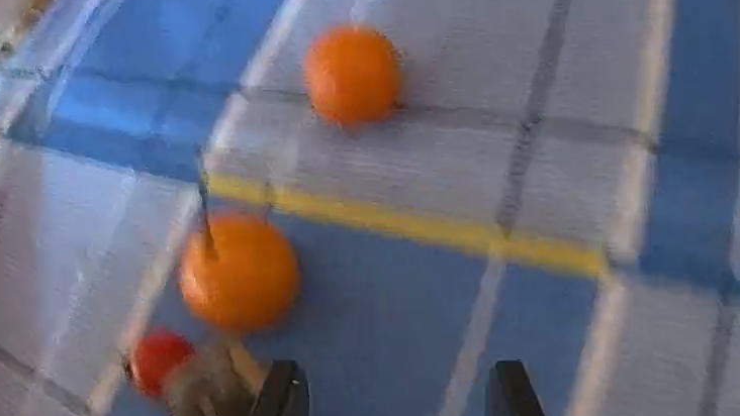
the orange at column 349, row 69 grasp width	3 cm
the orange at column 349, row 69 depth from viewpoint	22 cm
